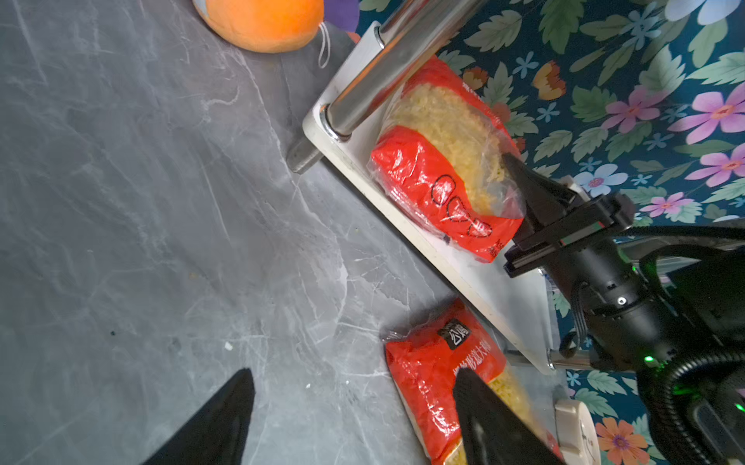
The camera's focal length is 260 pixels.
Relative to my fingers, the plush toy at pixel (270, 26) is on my left.
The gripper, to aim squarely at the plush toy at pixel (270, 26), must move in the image up.
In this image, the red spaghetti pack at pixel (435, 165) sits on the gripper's right.
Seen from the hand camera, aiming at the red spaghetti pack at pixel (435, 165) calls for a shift up.
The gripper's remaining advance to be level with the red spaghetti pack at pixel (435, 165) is 13 centimetres.
